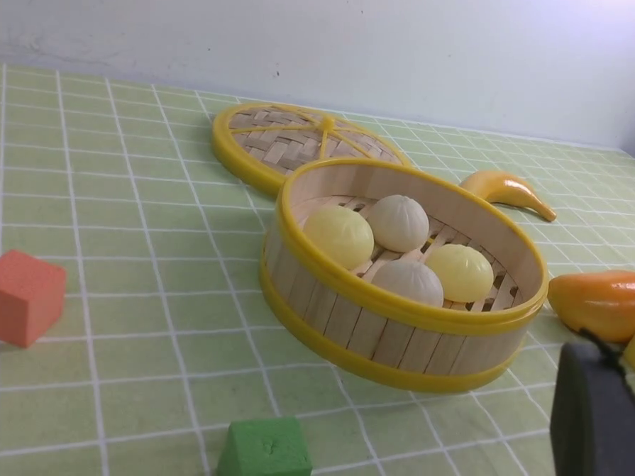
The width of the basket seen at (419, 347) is 19.5cm.
